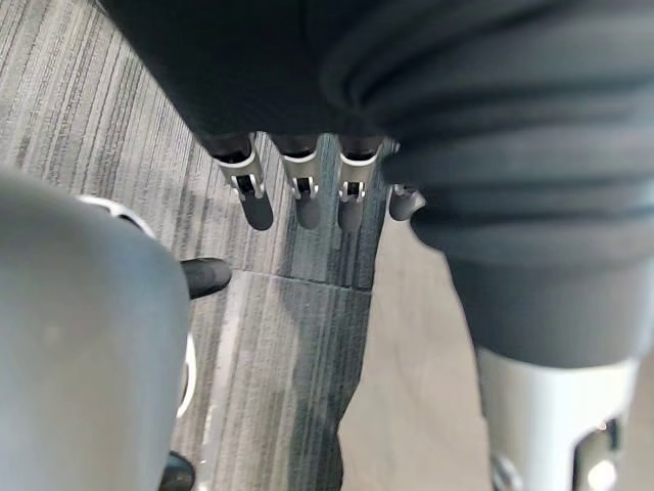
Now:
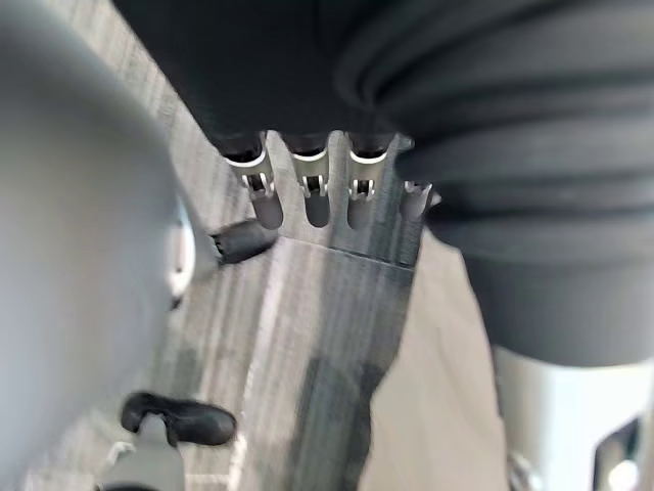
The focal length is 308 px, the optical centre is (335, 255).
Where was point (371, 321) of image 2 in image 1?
[333, 347]
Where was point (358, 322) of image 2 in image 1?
[320, 350]
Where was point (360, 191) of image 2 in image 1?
moved
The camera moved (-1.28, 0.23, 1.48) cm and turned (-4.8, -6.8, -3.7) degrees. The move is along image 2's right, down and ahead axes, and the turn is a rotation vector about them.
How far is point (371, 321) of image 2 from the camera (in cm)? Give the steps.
In image 1: (333, 347)
Lens distortion: small
Without the rotation = (333, 347) rotated by (4.8, 6.8, 3.7) degrees = (364, 321)
Parallax in x = 364 - 371 = -7 px, too small to triangulate
Estimated depth ≈ 65.4 cm
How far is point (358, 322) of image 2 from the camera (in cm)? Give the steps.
In image 1: (320, 350)
Lens distortion: small
Without the rotation = (320, 350) rotated by (4.8, 6.8, 3.7) degrees = (351, 322)
Parallax in x = 351 - 358 = -7 px, too small to triangulate
Estimated depth ≈ 64.8 cm
